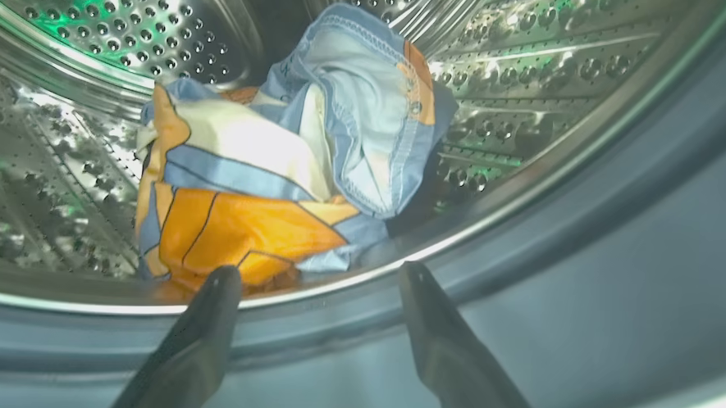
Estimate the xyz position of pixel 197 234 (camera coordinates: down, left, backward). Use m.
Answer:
(0.015, 0.078, -0.181)

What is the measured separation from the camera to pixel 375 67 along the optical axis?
8.33 inches

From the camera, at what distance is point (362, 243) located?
7.76 inches

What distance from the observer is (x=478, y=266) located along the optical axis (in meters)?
0.156

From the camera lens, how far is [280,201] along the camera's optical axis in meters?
0.180

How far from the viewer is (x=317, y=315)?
0.566 feet

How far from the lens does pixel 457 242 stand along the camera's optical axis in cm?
16.9

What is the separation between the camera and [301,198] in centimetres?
18.2

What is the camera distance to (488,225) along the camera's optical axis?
163 millimetres

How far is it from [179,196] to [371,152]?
9.5 cm

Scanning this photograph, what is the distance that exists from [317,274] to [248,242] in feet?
0.117

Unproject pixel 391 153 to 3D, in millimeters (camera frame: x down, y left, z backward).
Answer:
(-25, -14, -201)

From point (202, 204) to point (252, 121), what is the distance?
45 millimetres
